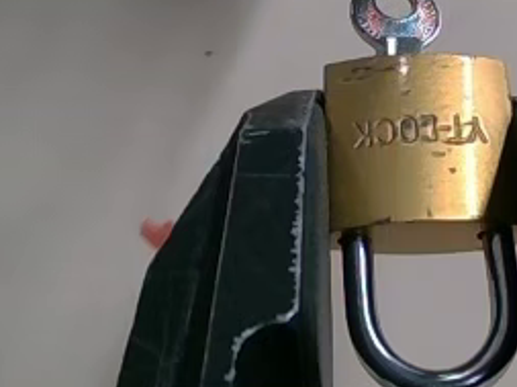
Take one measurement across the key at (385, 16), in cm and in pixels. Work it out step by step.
Physical span ≈ 1.2 cm
Edge pixels: (350, 16), (438, 16)
Span in the image = 438 - 350 = 88 px
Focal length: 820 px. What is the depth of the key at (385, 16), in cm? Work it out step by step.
Distance from the camera = focal length × physical span / span in the image = 820 × 1.2 / 88 = 11.2 cm
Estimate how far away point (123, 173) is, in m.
0.17
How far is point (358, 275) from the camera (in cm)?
9.6
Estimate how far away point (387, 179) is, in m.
0.09
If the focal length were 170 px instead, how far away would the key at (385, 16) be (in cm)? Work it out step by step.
Distance from the camera = focal length × physical span / span in the image = 170 × 1.2 / 88 = 2.3 cm
